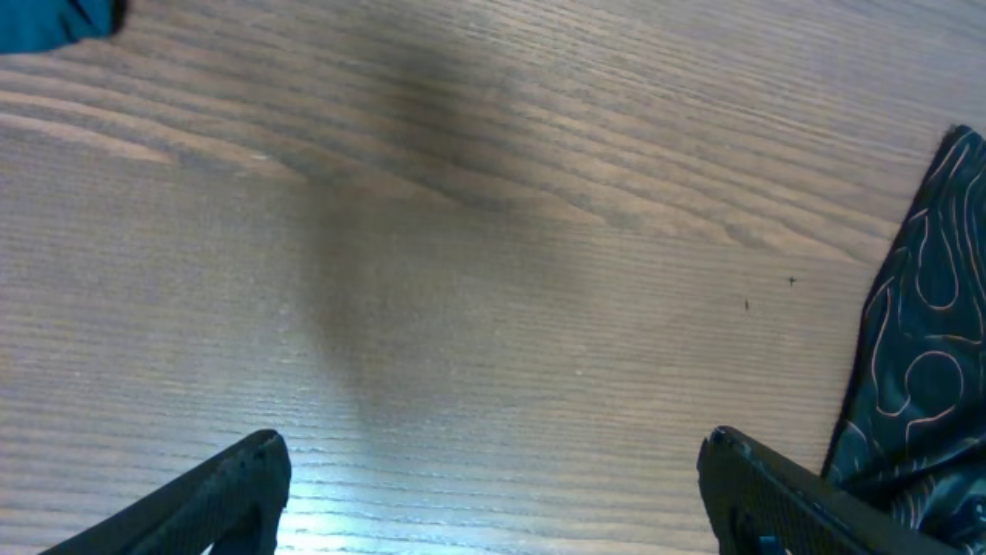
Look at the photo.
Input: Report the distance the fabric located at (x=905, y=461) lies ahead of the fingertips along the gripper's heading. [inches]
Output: 6.1 in
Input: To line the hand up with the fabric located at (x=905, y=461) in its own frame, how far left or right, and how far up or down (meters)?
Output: Right 0.252 m, then down 0.164 m
